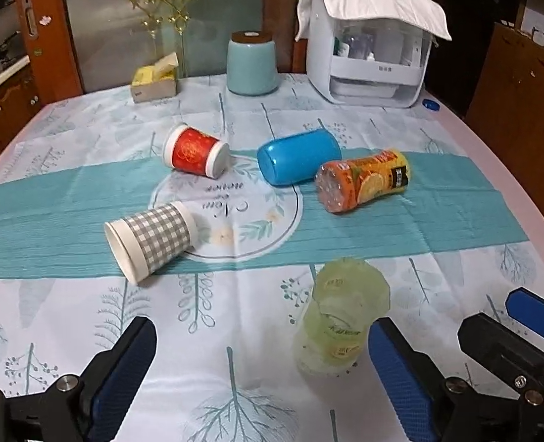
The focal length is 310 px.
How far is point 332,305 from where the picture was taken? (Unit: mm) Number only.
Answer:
187
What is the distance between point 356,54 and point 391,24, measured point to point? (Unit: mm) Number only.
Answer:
113
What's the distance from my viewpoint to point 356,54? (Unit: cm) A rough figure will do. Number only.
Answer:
54
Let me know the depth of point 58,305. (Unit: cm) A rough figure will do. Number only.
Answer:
27
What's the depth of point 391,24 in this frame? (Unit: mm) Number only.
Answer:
508
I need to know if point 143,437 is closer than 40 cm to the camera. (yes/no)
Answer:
Yes
